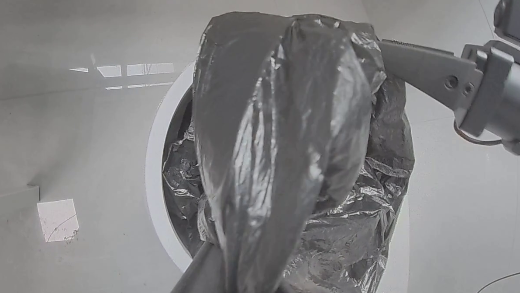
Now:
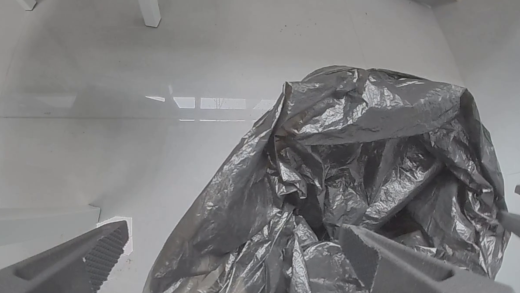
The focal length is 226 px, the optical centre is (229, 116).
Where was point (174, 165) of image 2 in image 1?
[104, 133]
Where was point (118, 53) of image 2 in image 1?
[35, 27]
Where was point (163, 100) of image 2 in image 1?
[86, 71]
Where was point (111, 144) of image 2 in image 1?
[40, 122]
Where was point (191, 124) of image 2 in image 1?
[119, 92]
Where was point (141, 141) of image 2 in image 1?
[68, 114]
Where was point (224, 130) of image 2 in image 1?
[149, 94]
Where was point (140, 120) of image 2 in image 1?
[65, 93]
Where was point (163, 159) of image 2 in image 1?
[93, 129]
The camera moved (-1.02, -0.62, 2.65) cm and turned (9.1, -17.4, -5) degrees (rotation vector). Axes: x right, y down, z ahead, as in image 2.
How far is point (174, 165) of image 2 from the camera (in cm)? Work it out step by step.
In image 1: (104, 133)
Lens distortion: too large to triangulate
Estimated depth ≈ 35.0 cm
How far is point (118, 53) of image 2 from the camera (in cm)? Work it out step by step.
In image 1: (35, 27)
Lens distortion: too large to triangulate
Estimated depth ≈ 39.8 cm
